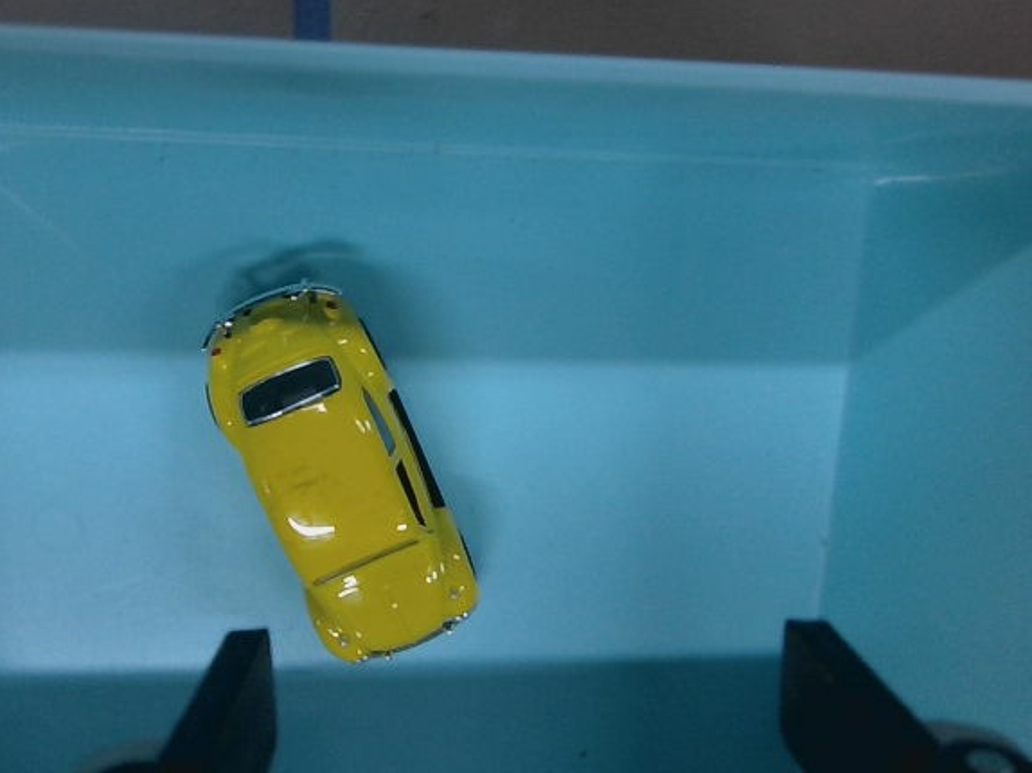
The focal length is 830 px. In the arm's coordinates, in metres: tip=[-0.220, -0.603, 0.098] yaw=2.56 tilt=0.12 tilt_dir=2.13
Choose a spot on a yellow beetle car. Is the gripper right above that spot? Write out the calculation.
Yellow beetle car: at (302, 394)
Where the gripper would land: (471, 499)
Error right in the image ≈ -0.044 m
Error up in the image ≈ 0.040 m
Image right, in the arm's axes = (cos(yaw), sin(yaw)) = (cos(2.56), sin(2.56)) = (-0.836, 0.549)
Image up, in the arm's axes = (-sin(yaw), cos(yaw)) = (-0.549, -0.836)
Move = error right * image right + error up * image up = -0.044 * (-0.836, 0.549) + 0.040 * (-0.549, -0.836) = (0.015, -0.058) m
New position = tip + move = (-0.220, -0.603) + (0.015, -0.058) = (-0.205, -0.661) m
Distance to move = sqrt(0.015^2 + (-0.058)^2) = 0.060 m
Lined up (within 0.02 m)? 0.060 >= 0.02, so no
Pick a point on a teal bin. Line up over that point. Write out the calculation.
Teal bin: at (698, 315)
Where the gripper would land: (471, 499)
Error right in the image ≈ 0.066 m
Error up in the image ≈ 0.053 m
Image right, in the arm's axes = (cos(yaw), sin(yaw)) = (cos(2.56), sin(2.56)) = (-0.836, 0.549)
Image up, in the arm's axes = (-sin(yaw), cos(yaw)) = (-0.549, -0.836)
Move = error right * image right + error up * image up = 0.066 * (-0.836, 0.549) + 0.053 * (-0.549, -0.836) = (-0.084, -0.008) m
New position = tip + move = (-0.220, -0.603) + (-0.084, -0.008) = (-0.304, -0.611) m
Distance to move = sqrt((-0.084)^2 + (-0.008)^2) = 0.084 m
Lined up already (within 0.02 m)? 0.084 >= 0.02, so no
